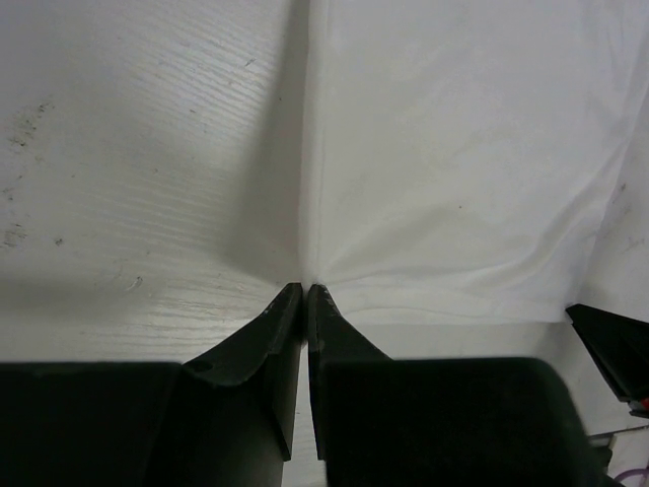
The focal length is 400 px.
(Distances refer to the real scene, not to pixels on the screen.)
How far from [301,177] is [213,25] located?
7.1 cm

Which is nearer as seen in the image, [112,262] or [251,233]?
[112,262]

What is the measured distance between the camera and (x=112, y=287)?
155 mm

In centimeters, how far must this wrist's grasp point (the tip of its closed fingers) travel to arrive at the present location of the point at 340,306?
7.3

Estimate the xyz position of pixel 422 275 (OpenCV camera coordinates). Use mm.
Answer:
(66, 16, 247)

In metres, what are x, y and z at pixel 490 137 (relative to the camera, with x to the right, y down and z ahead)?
(0.110, -0.071, 0.250)

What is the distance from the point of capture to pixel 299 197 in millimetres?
189

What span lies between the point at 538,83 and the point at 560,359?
0.267m

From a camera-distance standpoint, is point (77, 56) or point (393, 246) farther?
point (393, 246)

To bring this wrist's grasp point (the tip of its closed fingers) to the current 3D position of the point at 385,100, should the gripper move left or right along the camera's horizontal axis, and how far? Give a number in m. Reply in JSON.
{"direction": "right", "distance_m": 0.040}

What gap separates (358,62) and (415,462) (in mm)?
191

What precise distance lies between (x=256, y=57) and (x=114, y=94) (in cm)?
5.8

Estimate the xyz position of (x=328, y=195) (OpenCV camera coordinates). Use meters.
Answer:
(0.006, -0.027, 0.196)

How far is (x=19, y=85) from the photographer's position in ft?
0.413

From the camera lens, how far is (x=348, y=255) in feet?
0.693

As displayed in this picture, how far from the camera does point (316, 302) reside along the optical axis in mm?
121

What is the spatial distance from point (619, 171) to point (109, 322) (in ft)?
1.381

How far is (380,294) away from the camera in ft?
0.766

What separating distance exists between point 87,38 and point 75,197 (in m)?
0.054

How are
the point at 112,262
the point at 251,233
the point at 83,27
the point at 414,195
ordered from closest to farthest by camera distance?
the point at 83,27 < the point at 112,262 < the point at 251,233 < the point at 414,195

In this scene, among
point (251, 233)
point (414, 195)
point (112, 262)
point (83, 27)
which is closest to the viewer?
point (83, 27)

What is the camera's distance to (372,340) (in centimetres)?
24.0

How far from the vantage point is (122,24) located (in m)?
0.136

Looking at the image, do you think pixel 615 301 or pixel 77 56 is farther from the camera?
pixel 615 301

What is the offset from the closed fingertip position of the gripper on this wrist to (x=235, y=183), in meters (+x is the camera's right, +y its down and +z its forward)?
(-0.030, -0.045, 0.022)

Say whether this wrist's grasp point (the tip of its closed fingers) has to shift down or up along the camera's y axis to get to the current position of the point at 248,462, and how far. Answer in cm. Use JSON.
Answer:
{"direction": "down", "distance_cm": 1.9}

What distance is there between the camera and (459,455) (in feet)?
0.096
